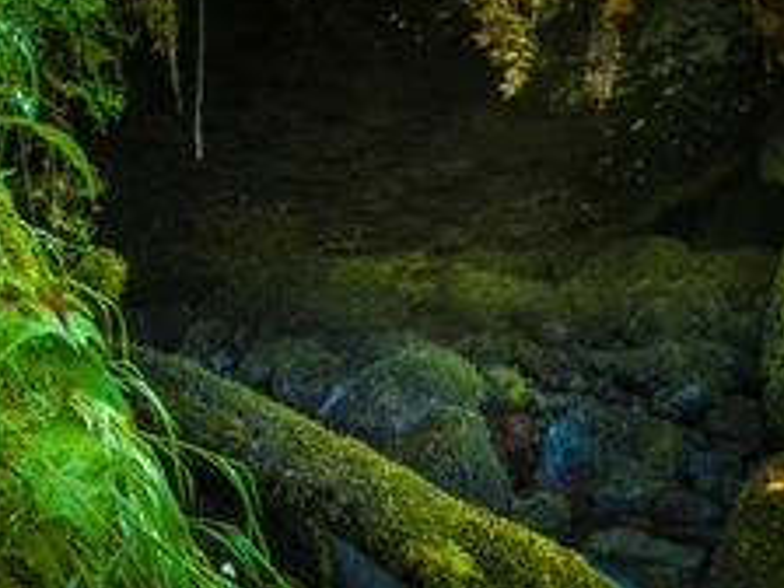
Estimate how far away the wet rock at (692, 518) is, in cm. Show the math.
Opposite edges: (651, 515), (723, 515)
Physical span ≈ 30.7 cm
Apparent span = 723 − 651 = 72 px
Focal length ≈ 1100 px
Depth = focal length × physical span / apparent span = 1100 × 30.7 / 72 = 469.0 cm
